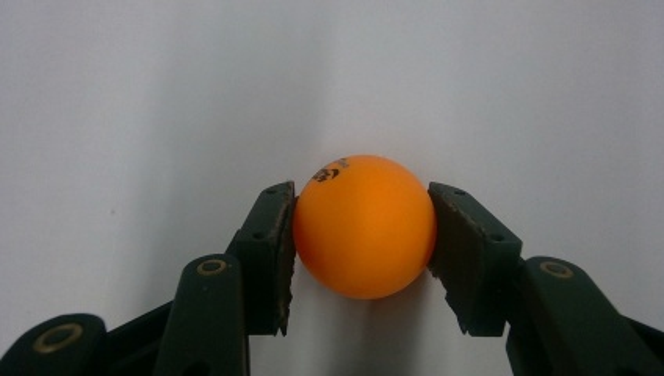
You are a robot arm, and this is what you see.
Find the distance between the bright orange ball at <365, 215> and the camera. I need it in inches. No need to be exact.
Around 3 in.
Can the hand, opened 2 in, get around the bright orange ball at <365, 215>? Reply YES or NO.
YES.
